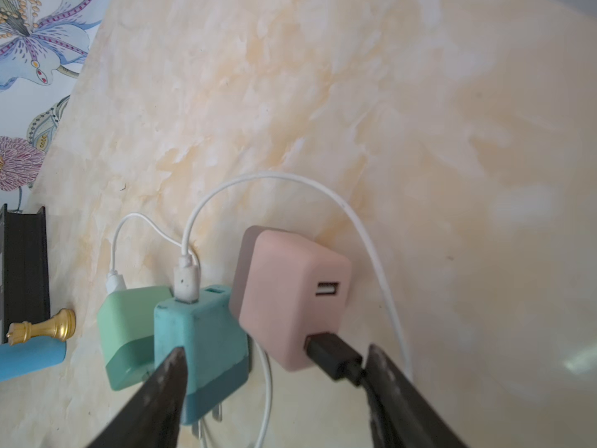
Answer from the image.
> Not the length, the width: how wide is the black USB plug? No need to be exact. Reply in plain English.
The span of the black USB plug from edge to edge is 1 centimeter.
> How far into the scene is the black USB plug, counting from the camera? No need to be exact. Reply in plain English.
The camera sees the black USB plug at a depth of 9 centimeters.
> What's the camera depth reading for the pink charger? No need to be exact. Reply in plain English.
The distance from the camera to the pink charger is 10 centimeters.
